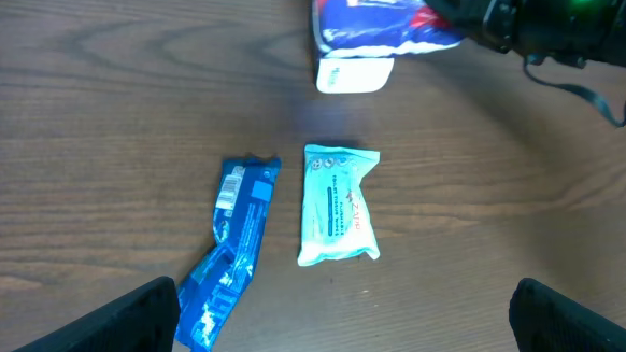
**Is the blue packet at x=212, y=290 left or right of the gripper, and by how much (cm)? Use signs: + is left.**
+11.4

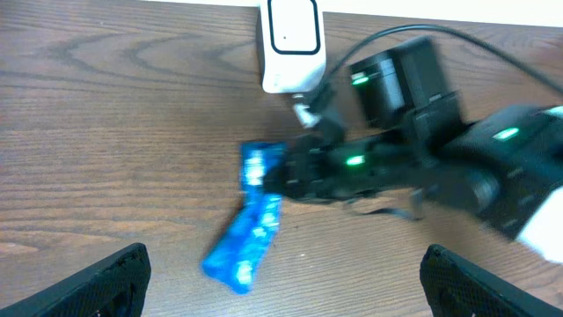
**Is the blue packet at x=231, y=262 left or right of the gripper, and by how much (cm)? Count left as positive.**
+5.7

